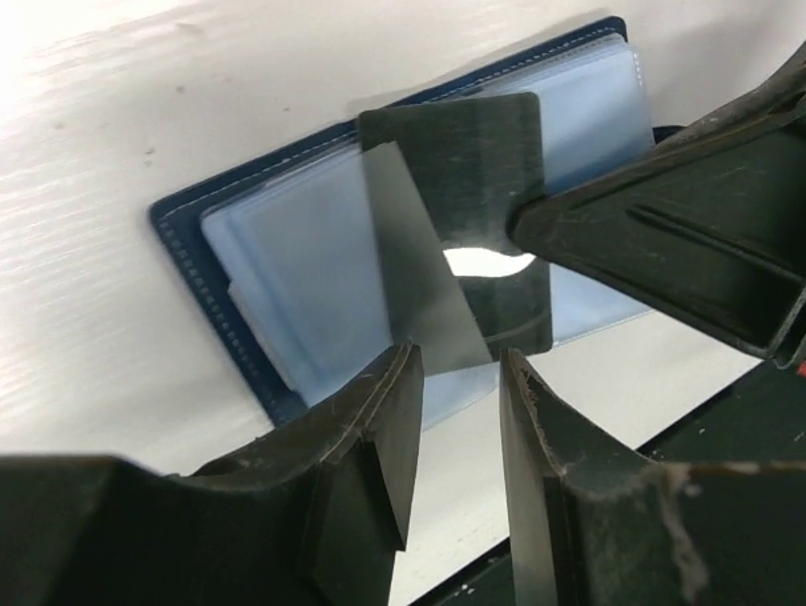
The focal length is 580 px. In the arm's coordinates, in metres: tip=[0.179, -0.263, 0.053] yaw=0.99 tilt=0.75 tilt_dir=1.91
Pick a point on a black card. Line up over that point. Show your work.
Black card: pixel (470, 140)
Spot straight below the gripper: (403, 313)
Offset right in the picture ≈ 0.022 m
Offset up in the picture ≈ 0.053 m
Picture right, in the arm's axes = (cos(yaw), sin(yaw)) = (cos(0.99), sin(0.99)) = (0.549, 0.836)
Picture up, in the arm's axes = (-sin(yaw), cos(yaw)) = (-0.836, 0.549)
Move = offset right · picture right + offset up · picture up = 0.022 · (0.549, 0.836) + 0.053 · (-0.836, 0.549) = (-0.032, 0.047) m
Goal = tip + move = (0.179, -0.263) + (-0.032, 0.047) = (0.147, -0.216) m
Distance to move = √((-0.032)² + 0.047²) = 0.057 m
Lined up before the move (within 0.02 m)? 0.057 ≥ 0.02, so no
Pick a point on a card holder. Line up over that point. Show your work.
Card holder: pixel (188, 220)
Spot straight below the gripper: (403, 313)
Offset right in the picture ≈ -0.057 m
Offset up in the picture ≈ 0.034 m
Picture right, in the arm's axes = (cos(yaw), sin(yaw)) = (cos(0.99), sin(0.99)) = (0.549, 0.836)
Picture up, in the arm's axes = (-sin(yaw), cos(yaw)) = (-0.836, 0.549)
Move = offset right · picture right + offset up · picture up = -0.057 · (0.549, 0.836) + 0.034 · (-0.836, 0.549) = (-0.060, -0.029) m
Goal = tip + move = (0.179, -0.263) + (-0.060, -0.029) = (0.119, -0.292) m
Distance to move = √((-0.060)² + (-0.029)²) = 0.067 m
Lined up before the move (within 0.02 m)? 0.067 ≥ 0.02, so no
